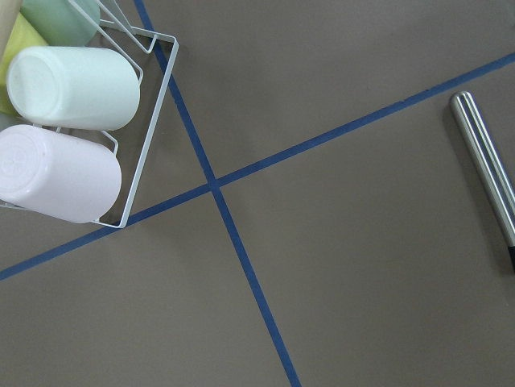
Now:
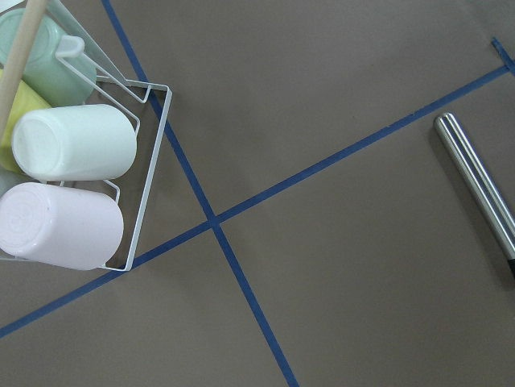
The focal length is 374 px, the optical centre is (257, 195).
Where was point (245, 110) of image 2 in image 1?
[255, 70]
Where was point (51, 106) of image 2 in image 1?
[50, 44]
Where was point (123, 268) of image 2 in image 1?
[117, 225]
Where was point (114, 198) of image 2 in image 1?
[112, 151]
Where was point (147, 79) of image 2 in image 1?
[153, 28]
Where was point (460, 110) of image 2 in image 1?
[478, 90]
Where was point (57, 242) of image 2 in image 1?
[51, 190]
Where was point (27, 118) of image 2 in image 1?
[25, 55]
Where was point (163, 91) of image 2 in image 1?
[170, 42]
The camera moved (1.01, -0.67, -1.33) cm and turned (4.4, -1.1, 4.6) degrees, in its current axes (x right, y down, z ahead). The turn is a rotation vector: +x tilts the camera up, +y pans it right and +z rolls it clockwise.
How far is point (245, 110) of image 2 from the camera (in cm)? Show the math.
Match in image 1: (255, 70)
Lens distortion: small
Without the rotation = (255, 70) rotated by (-4.4, 1.1, -4.6) degrees = (253, 101)
Parallax in y = 101 - 110 = -9 px, too small to triangulate
Depth ~ 46.0 cm
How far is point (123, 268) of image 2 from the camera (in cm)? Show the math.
Match in image 1: (117, 225)
Lens distortion: small
Without the rotation = (117, 225) rotated by (-4.4, 1.1, -4.6) degrees = (128, 265)
Parallax in x = 128 - 123 = 5 px, too small to triangulate
Depth ~ 43.1 cm
